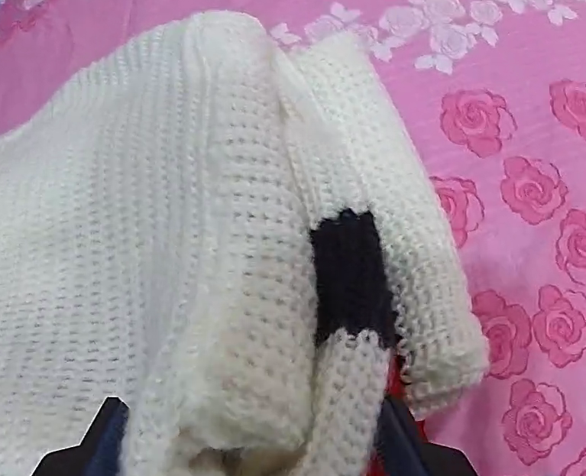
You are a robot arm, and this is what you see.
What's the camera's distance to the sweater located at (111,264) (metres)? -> Maybe 0.148 m.
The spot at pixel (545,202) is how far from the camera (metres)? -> 0.186 m, roughly.
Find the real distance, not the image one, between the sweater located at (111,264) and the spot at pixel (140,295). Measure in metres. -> Around 0.019 m, point to point.
